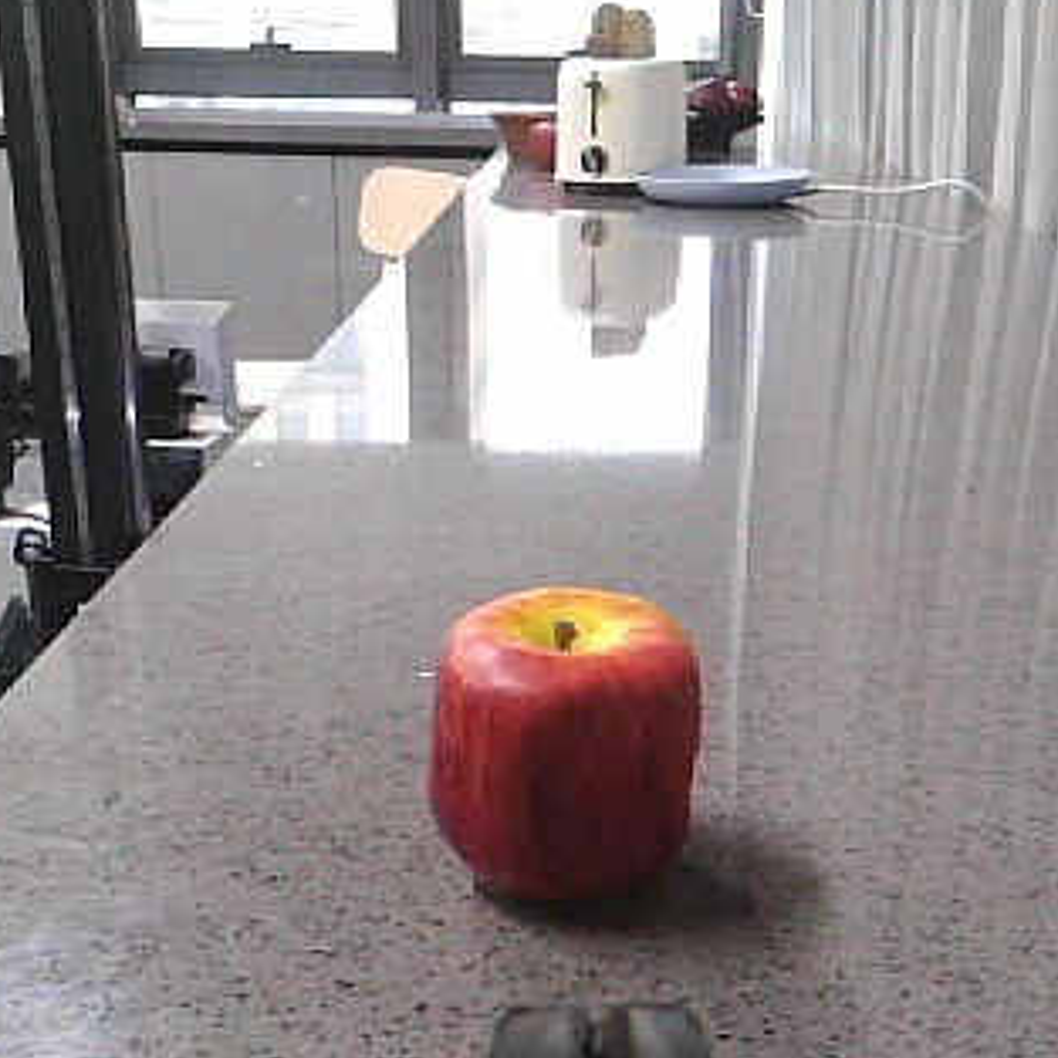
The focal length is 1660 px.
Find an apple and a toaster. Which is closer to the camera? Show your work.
Apple: at (562, 741), depth ≈ 36.4 cm
Toaster: at (627, 113), depth ≈ 222.9 cm
Depths: 36.4 < 222.9
Closer: apple
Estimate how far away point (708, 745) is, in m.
0.488
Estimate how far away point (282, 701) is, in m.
0.516
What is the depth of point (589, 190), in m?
2.274
